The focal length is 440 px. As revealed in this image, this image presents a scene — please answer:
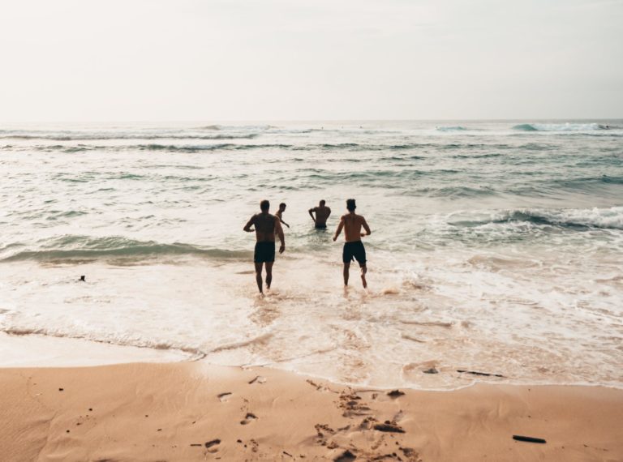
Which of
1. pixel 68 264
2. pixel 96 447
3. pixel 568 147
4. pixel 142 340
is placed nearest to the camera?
pixel 96 447

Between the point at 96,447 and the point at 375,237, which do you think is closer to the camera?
the point at 96,447

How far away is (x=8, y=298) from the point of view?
284 inches

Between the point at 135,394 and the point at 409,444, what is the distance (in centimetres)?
261

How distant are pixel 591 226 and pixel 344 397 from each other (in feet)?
38.3

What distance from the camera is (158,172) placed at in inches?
939

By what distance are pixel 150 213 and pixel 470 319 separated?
443 inches

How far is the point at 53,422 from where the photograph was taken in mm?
3775

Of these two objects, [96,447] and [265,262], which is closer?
[96,447]

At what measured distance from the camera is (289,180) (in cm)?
2197

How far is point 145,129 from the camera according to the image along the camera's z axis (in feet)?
243

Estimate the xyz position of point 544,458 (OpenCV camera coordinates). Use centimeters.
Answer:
(181, 176, 342)

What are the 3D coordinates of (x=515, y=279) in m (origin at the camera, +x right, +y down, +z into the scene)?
(3.94, 0.93, 8.52)

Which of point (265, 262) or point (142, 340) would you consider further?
point (265, 262)

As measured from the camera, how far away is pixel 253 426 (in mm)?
3748

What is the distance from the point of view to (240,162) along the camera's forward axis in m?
28.8

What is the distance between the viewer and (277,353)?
531 centimetres

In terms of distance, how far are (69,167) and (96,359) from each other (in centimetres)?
2310

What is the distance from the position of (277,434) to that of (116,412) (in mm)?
1514

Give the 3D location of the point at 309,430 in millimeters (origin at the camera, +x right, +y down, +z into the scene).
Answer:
(-17, 1679, 3703)

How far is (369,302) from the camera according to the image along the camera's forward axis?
730cm

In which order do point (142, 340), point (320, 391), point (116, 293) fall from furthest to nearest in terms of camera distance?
point (116, 293)
point (142, 340)
point (320, 391)

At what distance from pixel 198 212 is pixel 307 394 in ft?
37.7
